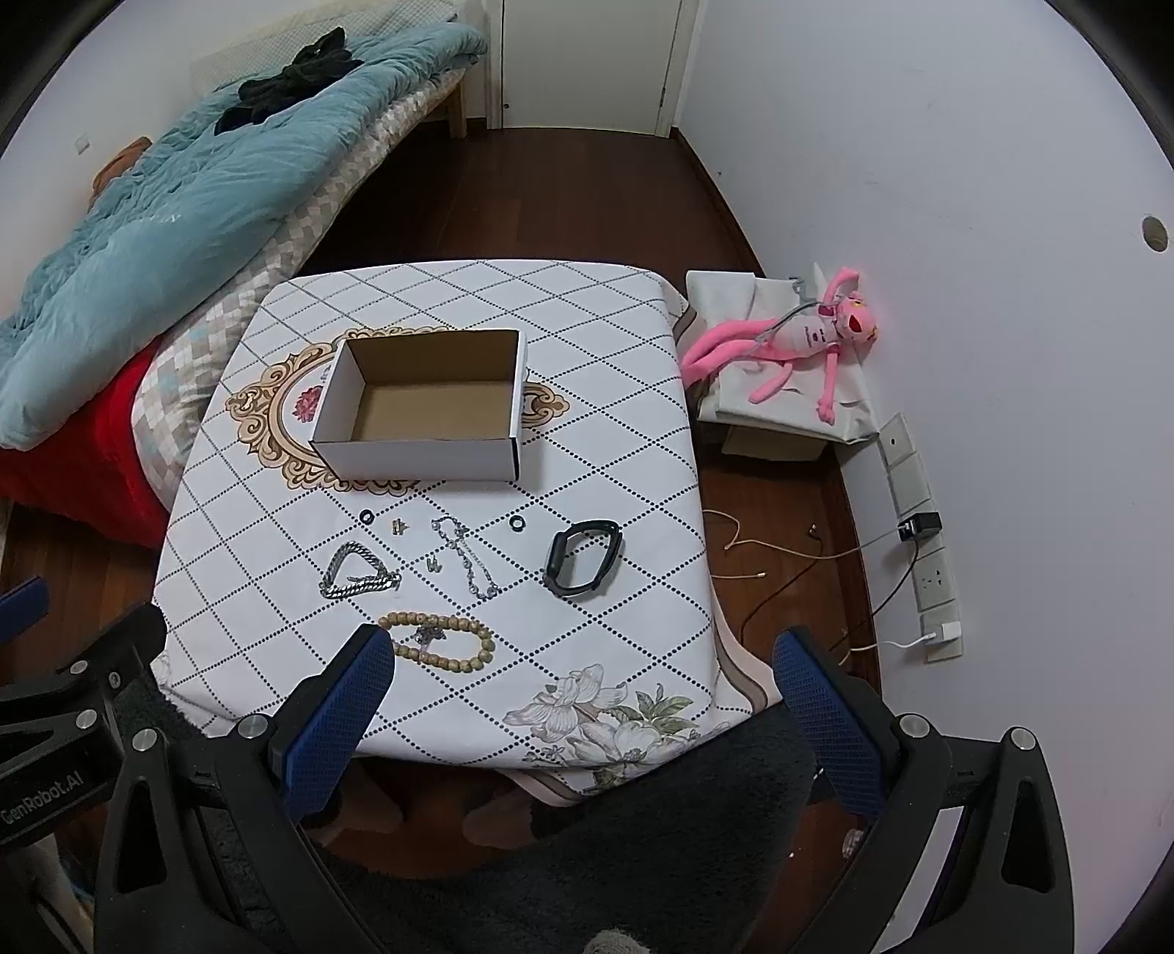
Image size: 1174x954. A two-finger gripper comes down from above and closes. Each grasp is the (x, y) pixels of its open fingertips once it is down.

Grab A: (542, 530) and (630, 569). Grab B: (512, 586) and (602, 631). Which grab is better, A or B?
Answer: A

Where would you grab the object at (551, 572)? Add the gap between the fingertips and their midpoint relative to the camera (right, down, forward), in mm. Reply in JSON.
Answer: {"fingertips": [[542, 542], [623, 573]], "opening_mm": 72, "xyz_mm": [-1, 48, 369]}

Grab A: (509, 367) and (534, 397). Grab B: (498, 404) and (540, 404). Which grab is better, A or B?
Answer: B

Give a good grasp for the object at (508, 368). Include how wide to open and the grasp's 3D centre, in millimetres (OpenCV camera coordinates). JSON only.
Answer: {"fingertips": [[320, 387], [365, 396]], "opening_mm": 57, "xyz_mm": [-229, -102, 379]}

